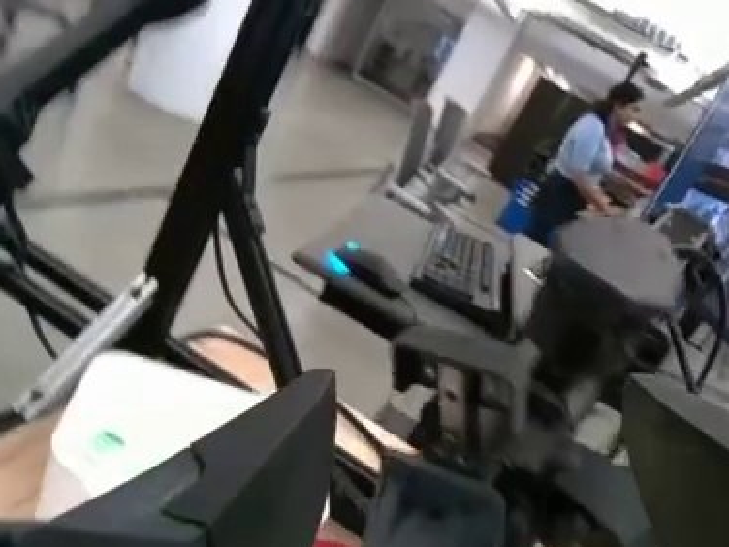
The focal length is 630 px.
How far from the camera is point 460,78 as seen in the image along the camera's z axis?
16.616 feet

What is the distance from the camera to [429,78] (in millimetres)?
5166

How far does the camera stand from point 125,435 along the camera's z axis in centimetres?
53.4

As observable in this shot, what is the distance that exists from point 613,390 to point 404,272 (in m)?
0.744

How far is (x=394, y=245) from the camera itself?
1.159 meters

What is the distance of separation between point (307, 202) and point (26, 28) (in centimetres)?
199.4

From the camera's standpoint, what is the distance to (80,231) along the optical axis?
2.539m

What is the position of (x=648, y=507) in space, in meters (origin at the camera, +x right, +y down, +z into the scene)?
(0.044, 0.036, 0.092)

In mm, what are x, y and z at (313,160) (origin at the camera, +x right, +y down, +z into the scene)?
(-374, -849, 4810)

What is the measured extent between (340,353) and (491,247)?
4.301ft

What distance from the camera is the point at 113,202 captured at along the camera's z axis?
2894 mm

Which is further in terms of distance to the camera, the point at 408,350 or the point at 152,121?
the point at 152,121

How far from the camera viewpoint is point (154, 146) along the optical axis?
12.263 ft

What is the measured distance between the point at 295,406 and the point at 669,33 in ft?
16.474

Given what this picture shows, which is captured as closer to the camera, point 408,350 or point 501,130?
point 408,350

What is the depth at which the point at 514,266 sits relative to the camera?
3.776 ft

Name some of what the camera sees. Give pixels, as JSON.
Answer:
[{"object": "person", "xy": [594, 142]}]

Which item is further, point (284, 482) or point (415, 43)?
point (415, 43)
